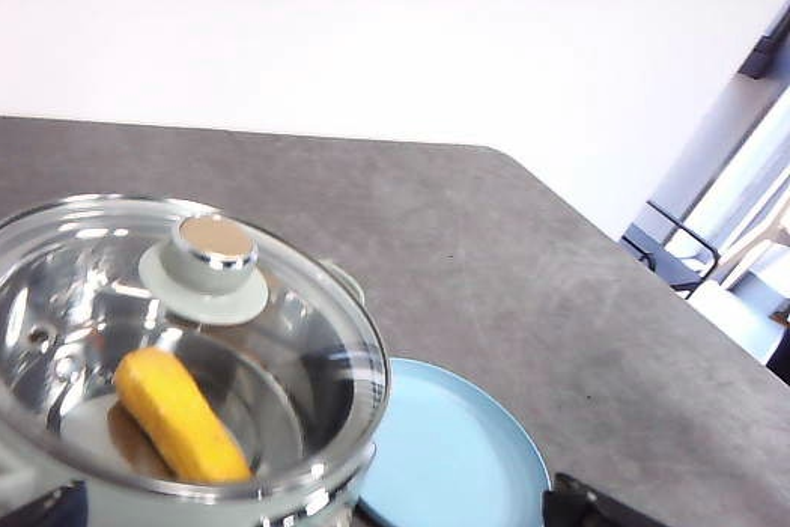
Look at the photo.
Input: What lateral offset separates the steamer from the gripper's fingertips? Answer in cm.
Output: left 9
Input: In this image, is the yellow corn less than 70 cm from the tips of the fingers? (yes/no)
Output: Yes
Input: In the approach direction, what's the distance between the fingertips and the steamer? Answer in cm. Leave out the unit.
Output: 24
